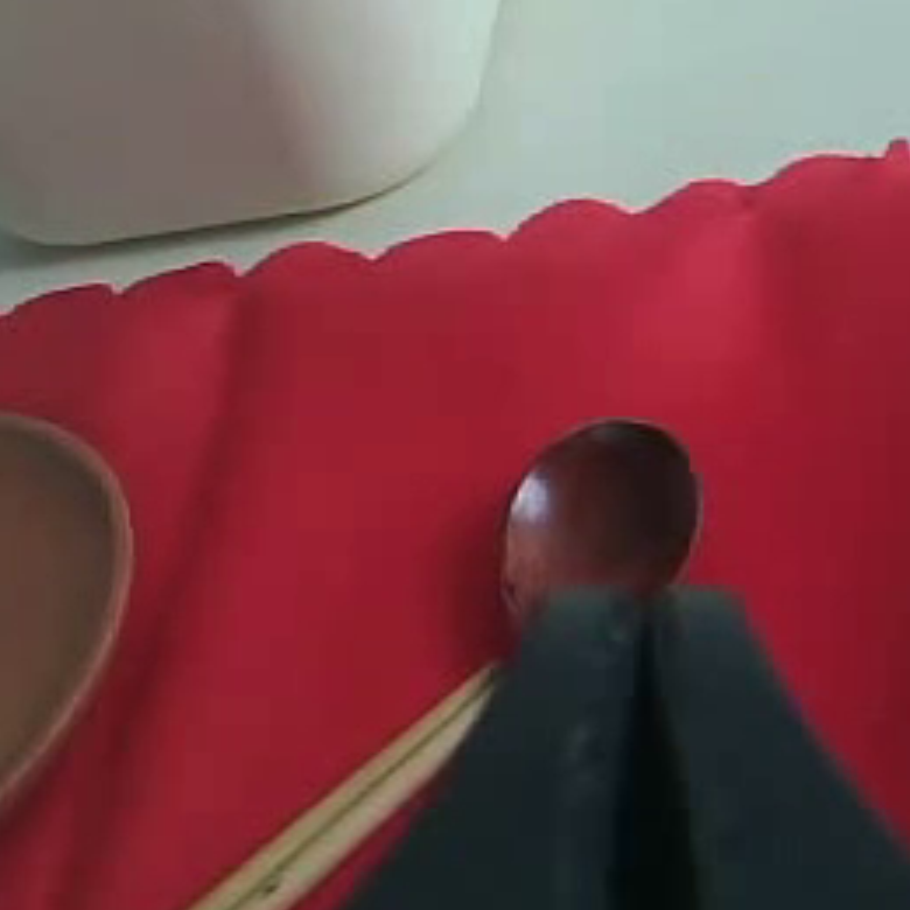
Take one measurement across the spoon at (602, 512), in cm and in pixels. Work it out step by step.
Actual size ≈ 4.1 cm
Edge pixels: (504, 536), (698, 490)
Apparent size = √((698 - 504)² + (536 - 490)²) = 199 px
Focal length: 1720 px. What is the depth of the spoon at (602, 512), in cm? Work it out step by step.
Distance = focal length × actual size / apparent size = 1720 × 4.1 / 199 = 35.4 cm
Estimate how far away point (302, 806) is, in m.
0.323
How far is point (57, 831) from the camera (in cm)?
33.0
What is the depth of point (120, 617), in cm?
37.1
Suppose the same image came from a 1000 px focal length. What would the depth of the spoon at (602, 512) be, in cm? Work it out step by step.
Distance = focal length × actual size / apparent size = 1000 × 4.1 / 199 = 20.6 cm
